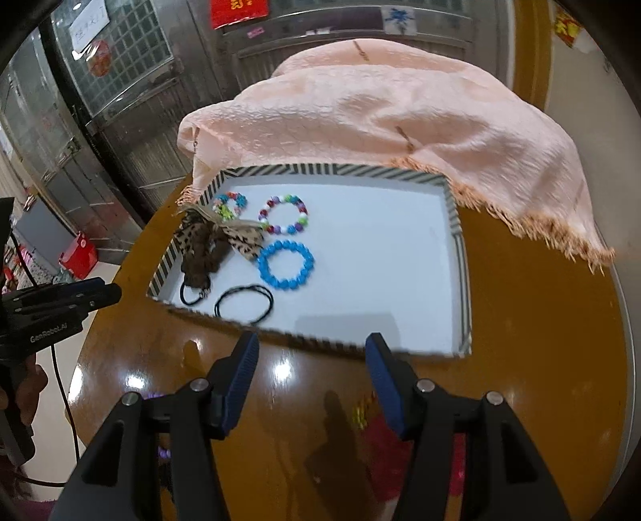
closest to lens, the spot at column 252, row 69 or the spot at column 141, row 256: the spot at column 141, row 256
the spot at column 355, row 223 z distance from camera: 28 cm
viewer distance to the spot at column 309, row 325: 23 cm
